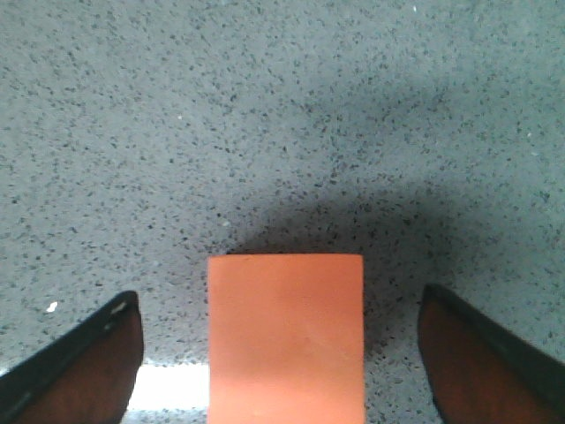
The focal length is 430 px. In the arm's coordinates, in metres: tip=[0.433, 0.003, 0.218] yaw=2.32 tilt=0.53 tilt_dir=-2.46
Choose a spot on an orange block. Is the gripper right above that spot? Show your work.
Orange block: at (287, 311)
Where the gripper would land: (285, 308)
Offset right in the picture ≈ 0.001 m
Offset up in the picture ≈ -0.001 m
Picture right, in the arm's axes = (cos(yaw), sin(yaw)) = (cos(2.32), sin(2.32)) = (-0.681, 0.732)
Picture up, in the arm's axes = (-sin(yaw), cos(yaw)) = (-0.732, -0.681)
Move = offset right · picture right + offset up · picture up = 0.001 · (-0.681, 0.732) + (-0.001) · (-0.732, -0.681) = (0.000, 0.001) m
Goal = tip + move = (0.433, 0.003) + (0.000, 0.001) = (0.433, 0.004) m
Length of the move = √(0.000² + 0.001²) = 0.001 m
Lined up (within 0.02 m)? 0.001 < 0.02, so yes
